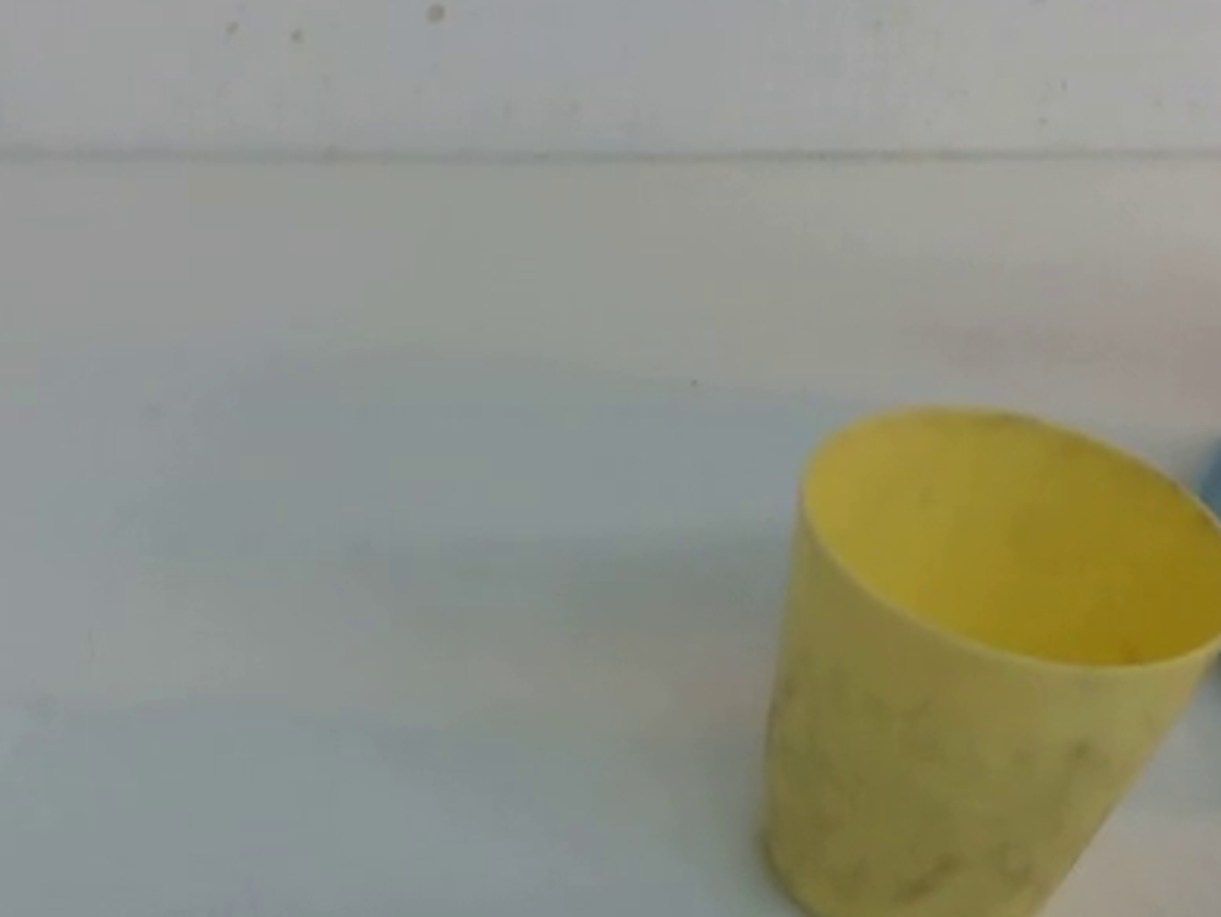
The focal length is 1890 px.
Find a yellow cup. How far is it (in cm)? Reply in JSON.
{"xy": [1015, 601], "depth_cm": 37.9}
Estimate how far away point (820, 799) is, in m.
0.357
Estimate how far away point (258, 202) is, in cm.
59.4
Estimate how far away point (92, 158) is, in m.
0.606
